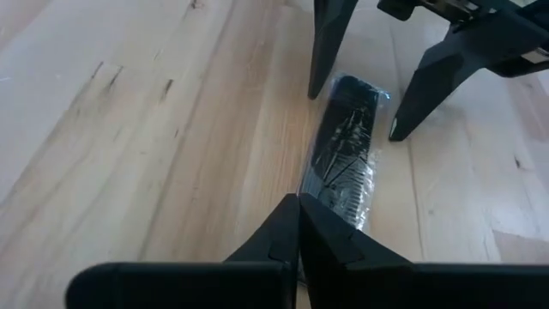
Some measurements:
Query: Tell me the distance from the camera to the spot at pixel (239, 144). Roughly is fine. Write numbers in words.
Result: Fourteen centimetres.
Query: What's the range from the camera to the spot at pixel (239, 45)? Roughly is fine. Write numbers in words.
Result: Eighteen centimetres.
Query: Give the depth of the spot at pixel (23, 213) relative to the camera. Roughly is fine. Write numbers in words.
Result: Ten centimetres.
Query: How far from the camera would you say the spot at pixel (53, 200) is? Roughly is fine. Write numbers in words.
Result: Eleven centimetres.
